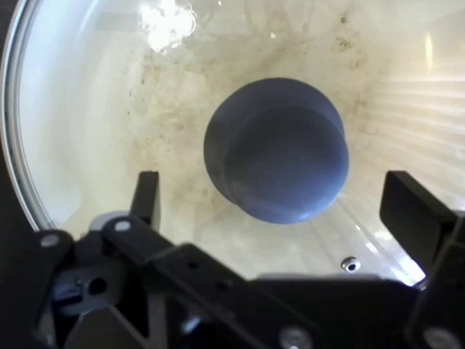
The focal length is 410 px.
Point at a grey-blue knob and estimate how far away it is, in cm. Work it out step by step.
Position in the image: (277, 159)
Endpoints: (219, 106), (339, 192)
Apparent size = √((339 − 219)² + (192 − 106)²) = 148 px
True size ≈ 6.2 cm
Distance from the camera = focal length × true size / apparent size = 410 × 6.2 / 148 = 17.2 cm
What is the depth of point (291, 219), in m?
0.17
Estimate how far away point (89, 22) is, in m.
0.25
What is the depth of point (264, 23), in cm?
26.0
